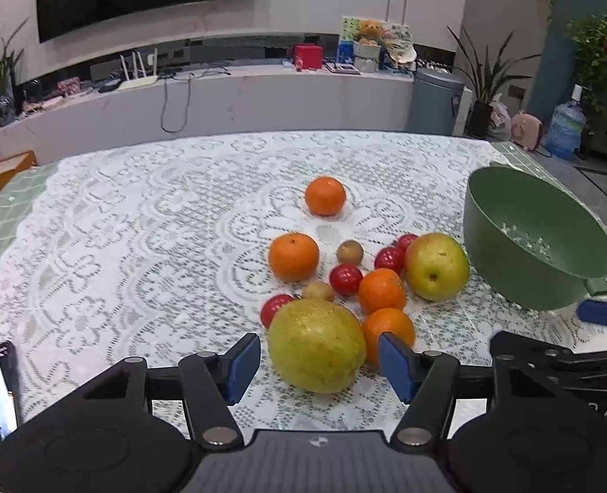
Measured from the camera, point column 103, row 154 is 53cm away.
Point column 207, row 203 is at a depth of 41cm.
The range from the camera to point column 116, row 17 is 117cm.
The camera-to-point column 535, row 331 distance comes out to 27cm.
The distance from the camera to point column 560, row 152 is 180cm.
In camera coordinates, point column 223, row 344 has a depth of 26cm.
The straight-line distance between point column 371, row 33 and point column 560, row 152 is 159cm.
